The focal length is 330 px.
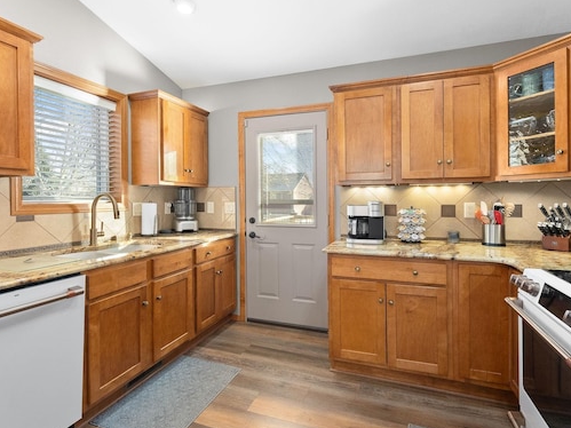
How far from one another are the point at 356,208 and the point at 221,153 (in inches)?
68.1

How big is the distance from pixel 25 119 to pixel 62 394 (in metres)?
1.51

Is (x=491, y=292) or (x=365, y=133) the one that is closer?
(x=491, y=292)

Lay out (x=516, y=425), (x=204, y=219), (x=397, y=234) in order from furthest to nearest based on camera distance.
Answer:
(x=204, y=219) → (x=397, y=234) → (x=516, y=425)

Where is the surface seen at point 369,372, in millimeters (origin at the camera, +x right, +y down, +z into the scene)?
(622, 1180, 2473)

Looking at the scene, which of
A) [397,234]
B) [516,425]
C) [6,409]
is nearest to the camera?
[6,409]

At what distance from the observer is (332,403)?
2145mm

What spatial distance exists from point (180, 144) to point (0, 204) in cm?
150

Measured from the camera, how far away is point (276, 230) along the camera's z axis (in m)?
3.43

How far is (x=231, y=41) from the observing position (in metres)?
2.95

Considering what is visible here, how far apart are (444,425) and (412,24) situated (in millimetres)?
2776

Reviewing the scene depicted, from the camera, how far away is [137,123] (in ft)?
9.82

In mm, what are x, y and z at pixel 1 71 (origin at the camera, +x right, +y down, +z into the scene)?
(-1519, -763, 1746)

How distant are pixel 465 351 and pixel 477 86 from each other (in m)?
1.88

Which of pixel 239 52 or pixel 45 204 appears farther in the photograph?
pixel 239 52

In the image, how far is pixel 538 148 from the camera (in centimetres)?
221

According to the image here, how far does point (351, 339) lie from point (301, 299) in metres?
0.95

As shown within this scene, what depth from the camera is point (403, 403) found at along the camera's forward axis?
2157 millimetres

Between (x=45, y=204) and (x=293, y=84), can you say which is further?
(x=293, y=84)

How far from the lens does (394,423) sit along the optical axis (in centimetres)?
195

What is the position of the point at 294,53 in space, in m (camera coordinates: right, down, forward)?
(0.08, -1.48, 3.03)

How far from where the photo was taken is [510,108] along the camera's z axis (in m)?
2.33

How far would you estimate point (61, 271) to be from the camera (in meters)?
1.67
